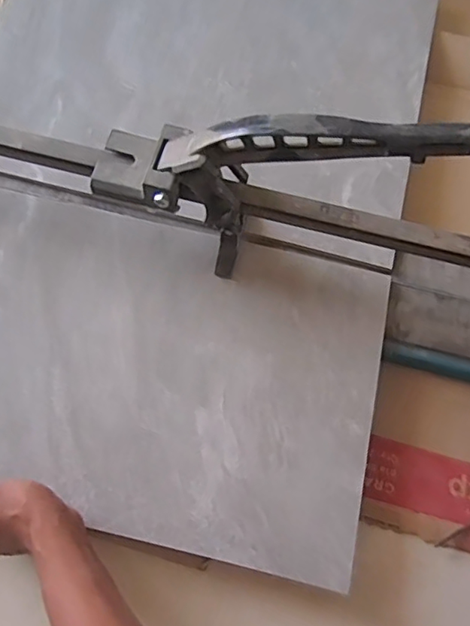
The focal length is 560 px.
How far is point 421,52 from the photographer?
80.8cm

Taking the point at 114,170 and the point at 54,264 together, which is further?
the point at 54,264

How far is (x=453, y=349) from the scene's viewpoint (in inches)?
25.18

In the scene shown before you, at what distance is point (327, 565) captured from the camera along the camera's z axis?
0.529 meters

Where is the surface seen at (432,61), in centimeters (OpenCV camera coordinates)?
(28.5, -36.2, 83.8)

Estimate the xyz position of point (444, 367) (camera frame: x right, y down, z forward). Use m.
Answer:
(0.238, 0.063, 0.644)

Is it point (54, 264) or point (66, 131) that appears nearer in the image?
point (54, 264)

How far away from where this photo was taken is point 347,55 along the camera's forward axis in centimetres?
80.2

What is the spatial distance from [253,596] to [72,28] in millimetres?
764

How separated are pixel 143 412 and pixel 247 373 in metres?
0.118

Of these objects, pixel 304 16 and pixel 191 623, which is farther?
pixel 304 16

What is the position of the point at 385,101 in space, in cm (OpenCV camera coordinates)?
(20.0, -28.2, 77.1)

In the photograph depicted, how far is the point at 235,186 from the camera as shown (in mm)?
587

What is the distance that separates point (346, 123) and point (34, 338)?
0.386m

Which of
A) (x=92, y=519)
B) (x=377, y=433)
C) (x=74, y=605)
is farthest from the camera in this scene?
(x=377, y=433)

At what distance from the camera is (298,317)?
63.5 cm

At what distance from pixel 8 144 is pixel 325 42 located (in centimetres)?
46.6

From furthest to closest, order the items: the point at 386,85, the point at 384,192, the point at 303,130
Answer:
the point at 386,85 → the point at 384,192 → the point at 303,130

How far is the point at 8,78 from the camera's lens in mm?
746

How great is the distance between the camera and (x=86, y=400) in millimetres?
585

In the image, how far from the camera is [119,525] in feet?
1.752

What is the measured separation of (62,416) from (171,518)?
0.503 feet

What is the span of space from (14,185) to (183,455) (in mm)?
395
